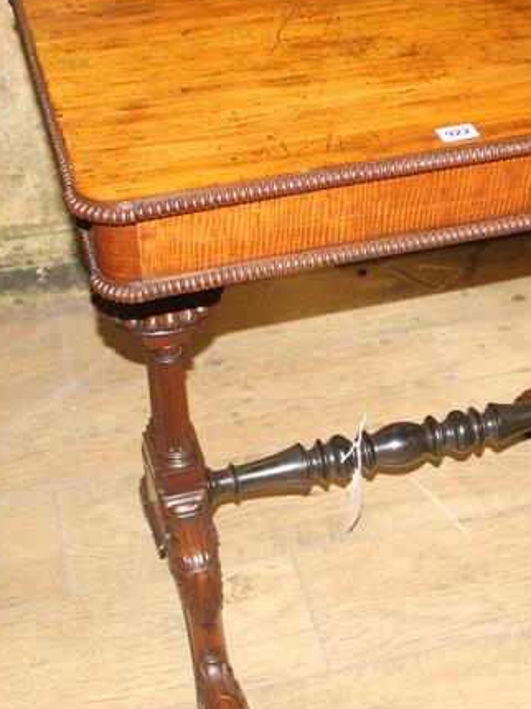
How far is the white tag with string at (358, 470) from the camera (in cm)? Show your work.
Opposite edges: (361, 418), (351, 531)
True span ≈ 17.2 cm
Apparent span = √((361 - 351)² + (531 - 418)²) = 113 px
Focal length ≈ 1460 px
Depth = focal length × true span / apparent span = 1460 × 17.2 / 113 = 222.2 cm
